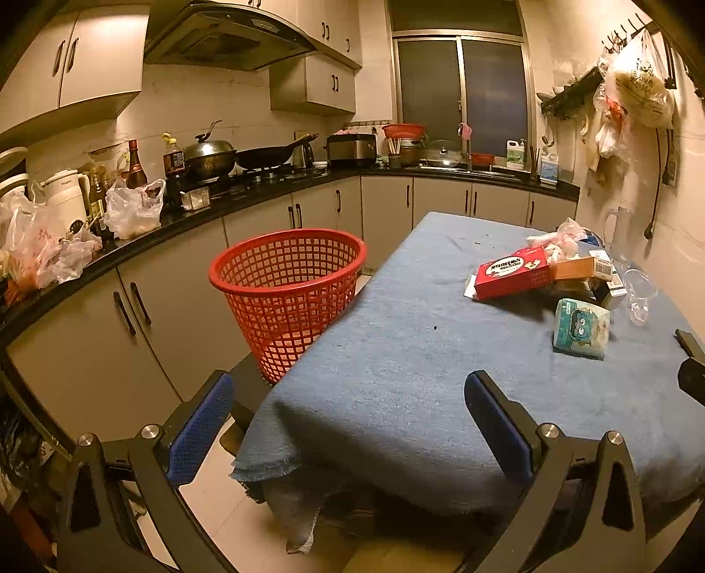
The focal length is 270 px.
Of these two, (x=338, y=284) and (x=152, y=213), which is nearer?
(x=338, y=284)

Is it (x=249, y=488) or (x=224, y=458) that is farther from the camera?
(x=224, y=458)

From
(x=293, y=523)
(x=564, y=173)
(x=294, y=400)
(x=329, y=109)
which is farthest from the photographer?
(x=329, y=109)

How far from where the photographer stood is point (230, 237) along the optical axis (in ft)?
2.735

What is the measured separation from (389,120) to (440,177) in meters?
0.858

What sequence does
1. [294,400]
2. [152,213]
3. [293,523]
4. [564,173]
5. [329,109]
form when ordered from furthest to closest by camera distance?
[329,109] > [564,173] > [152,213] > [293,523] > [294,400]

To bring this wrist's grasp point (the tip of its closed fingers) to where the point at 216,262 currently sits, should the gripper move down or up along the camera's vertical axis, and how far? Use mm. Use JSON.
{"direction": "up", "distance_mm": 76}

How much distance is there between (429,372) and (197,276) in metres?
0.748

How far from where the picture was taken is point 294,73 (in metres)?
1.269

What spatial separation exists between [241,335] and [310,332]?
760 millimetres

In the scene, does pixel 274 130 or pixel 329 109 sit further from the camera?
pixel 329 109

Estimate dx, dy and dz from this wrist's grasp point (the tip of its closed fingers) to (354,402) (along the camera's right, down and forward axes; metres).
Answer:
(0.003, 0.051, 0.071)

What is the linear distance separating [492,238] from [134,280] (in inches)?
34.88

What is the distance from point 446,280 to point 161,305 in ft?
2.339

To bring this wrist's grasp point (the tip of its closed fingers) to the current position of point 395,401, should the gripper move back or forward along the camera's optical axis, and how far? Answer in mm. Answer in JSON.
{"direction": "forward", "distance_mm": 69}

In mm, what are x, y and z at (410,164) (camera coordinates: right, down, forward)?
(446, -945, 1797)

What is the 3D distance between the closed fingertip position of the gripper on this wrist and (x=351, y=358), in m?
0.117

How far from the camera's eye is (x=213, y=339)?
83.2 centimetres

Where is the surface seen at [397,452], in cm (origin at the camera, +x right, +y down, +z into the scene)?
(3.4, 11.4, 16.7)

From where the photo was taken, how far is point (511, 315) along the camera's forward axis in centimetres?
29.0

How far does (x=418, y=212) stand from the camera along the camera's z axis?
5.381 ft

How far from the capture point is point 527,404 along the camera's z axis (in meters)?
0.177

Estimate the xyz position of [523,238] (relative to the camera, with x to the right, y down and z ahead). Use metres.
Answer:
(0.431, -0.137, 0.563)

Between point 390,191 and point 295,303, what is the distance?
1562 millimetres

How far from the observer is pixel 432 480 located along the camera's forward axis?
15.5cm

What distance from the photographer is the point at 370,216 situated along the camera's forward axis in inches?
70.67

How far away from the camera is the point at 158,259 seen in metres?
0.593
